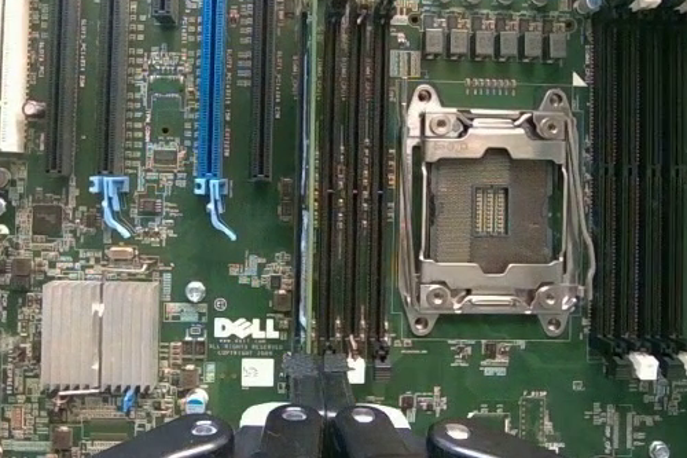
Can you estimate how wide the heatsink seen at (x=100, y=328) actually is in centimetres? Roughly is fine. Leave out the unit.
4
Determine the distance from the heatsink seen at (x=100, y=328) to the motherboard seen at (x=360, y=105). Report lengths in centimetres. Roughly is fine. Leave out the unit.
14
Give me the range from the camera to the heatsink seen at (x=100, y=328). Report lengths in centimetres. Roughly is fine. Leave out the unit.
21
